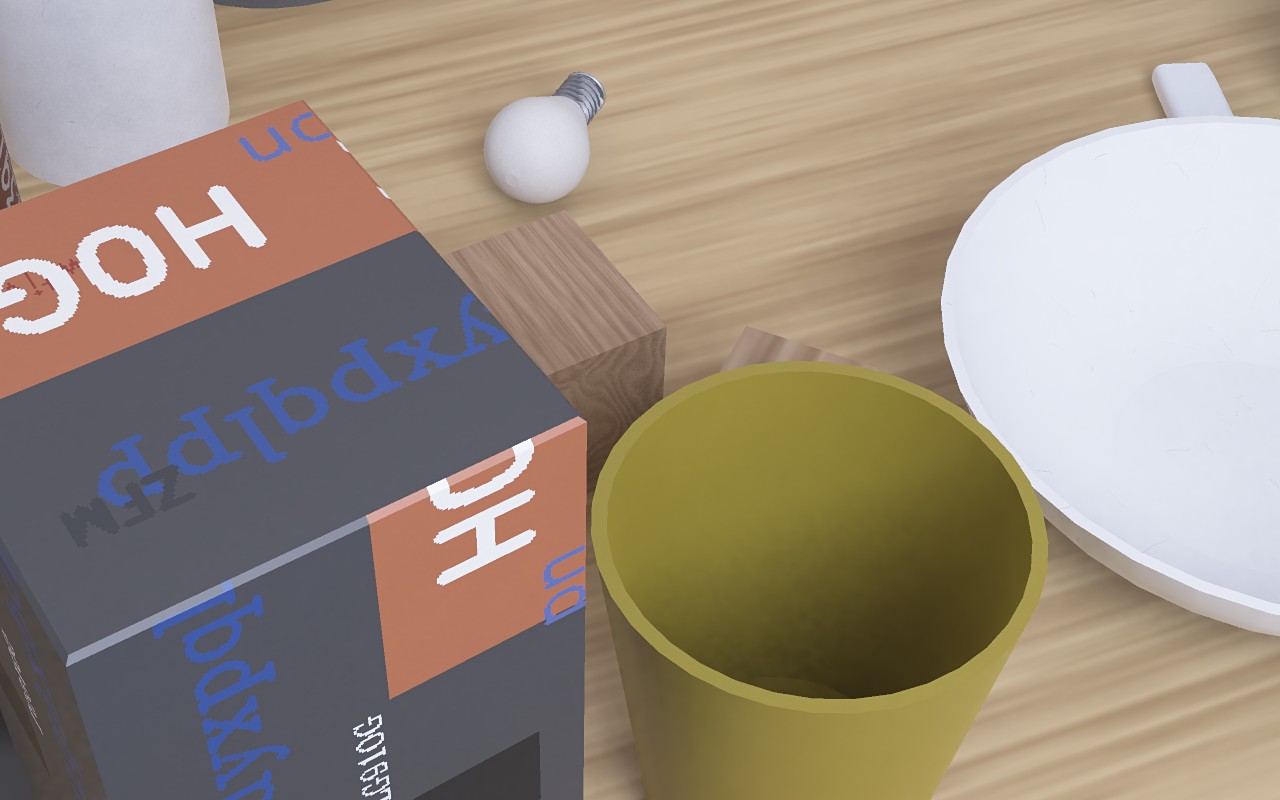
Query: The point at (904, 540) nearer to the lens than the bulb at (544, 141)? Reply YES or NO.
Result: YES.
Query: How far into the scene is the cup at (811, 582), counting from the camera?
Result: About 43 cm.
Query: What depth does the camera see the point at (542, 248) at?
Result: About 49 cm.
